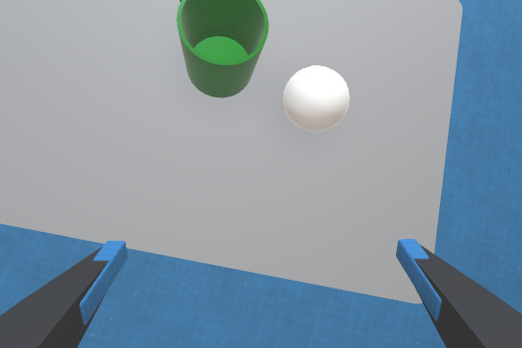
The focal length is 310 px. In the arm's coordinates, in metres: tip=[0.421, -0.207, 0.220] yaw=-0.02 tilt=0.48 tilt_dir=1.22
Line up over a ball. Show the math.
Ball: at (316, 98)
Where the gripper would land: (228, 202)
Gap right in the image ≈ 0.073 m
Gap up in the image ≈ 0.096 m
Image right, in the arm's axes = (cos(yaw), sin(yaw)) = (cos(-0.02), sin(-0.02)) = (1.000, -0.020)
Image up, in the arm's axes = (-sin(yaw), cos(yaw)) = (0.020, 1.000)
Move = gap right × image right + gap up × image up = 0.073 × (1.000, -0.020) + 0.096 × (0.020, 1.000) = (0.075, 0.095) m
Target = tip + move = (0.421, -0.207) + (0.075, 0.095) = (0.496, -0.112) m
Length of the move = √(0.075² + 0.095²) = 0.121 m
Already lined up (within 0.02 m)? 0.121 ≥ 0.02, so no
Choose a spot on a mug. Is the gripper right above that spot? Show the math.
Mug: at (220, 33)
Where the gripper would land: (228, 202)
Gap right in the image ≈ -0.014 m
Gap up in the image ≈ 0.178 m
Image right, in the arm's axes = (cos(yaw), sin(yaw)) = (cos(-0.02), sin(-0.02)) = (1.000, -0.020)
Image up, in the arm's axes = (-sin(yaw), cos(yaw)) = (0.020, 1.000)
Move = gap right × image right + gap up × image up = -0.014 × (1.000, -0.020) + 0.178 × (0.020, 1.000) = (-0.010, 0.178) m
Target = tip + move = (0.421, -0.207) + (-0.010, 0.178) = (0.411, -0.029) m
Length of the move = √((-0.010)² + 0.178²) = 0.178 m
Lined up (within 0.02 m)? 0.178 ≥ 0.02, so no
